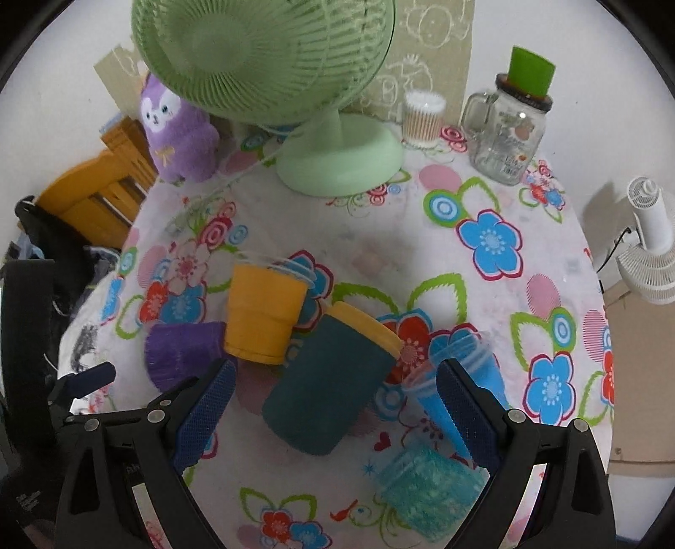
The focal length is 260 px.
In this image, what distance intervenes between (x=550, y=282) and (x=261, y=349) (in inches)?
12.06

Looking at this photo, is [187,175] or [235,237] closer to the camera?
[235,237]

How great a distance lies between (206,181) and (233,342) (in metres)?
0.29

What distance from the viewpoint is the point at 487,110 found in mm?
214

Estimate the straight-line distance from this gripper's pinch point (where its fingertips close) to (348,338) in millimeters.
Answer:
45

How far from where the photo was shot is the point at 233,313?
0.20 meters

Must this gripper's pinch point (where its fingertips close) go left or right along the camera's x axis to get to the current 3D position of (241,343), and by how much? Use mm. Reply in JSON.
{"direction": "left", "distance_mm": 74}

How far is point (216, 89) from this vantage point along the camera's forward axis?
0.14 m

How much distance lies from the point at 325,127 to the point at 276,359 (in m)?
0.26

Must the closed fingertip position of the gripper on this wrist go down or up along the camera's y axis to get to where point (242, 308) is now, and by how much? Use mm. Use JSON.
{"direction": "up", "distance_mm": 22}

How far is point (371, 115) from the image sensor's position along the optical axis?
13.66 inches

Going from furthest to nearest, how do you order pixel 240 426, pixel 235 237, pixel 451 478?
pixel 235 237
pixel 240 426
pixel 451 478

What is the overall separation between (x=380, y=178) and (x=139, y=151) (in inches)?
17.31

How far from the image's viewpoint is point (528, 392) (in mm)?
184

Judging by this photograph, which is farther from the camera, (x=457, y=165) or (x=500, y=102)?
(x=457, y=165)

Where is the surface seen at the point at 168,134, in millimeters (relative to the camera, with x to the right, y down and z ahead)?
(-239, -221, 264)

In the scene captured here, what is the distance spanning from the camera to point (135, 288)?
29.0 cm

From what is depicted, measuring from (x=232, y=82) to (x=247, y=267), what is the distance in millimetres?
145

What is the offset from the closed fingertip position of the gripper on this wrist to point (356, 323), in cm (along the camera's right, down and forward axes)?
(1.3, -1.3, 4.6)

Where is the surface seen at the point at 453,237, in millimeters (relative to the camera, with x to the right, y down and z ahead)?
(127, -55, 256)

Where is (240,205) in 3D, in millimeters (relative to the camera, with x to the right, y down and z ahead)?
(-125, -110, 313)

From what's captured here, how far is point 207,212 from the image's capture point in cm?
31.9

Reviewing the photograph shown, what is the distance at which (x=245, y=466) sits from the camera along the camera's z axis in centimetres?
19.3

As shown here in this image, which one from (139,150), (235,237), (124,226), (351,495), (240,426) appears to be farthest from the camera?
(124,226)

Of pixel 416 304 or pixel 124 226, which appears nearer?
pixel 416 304

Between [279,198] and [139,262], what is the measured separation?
0.767 feet

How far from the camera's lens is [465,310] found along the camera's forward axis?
0.23 metres
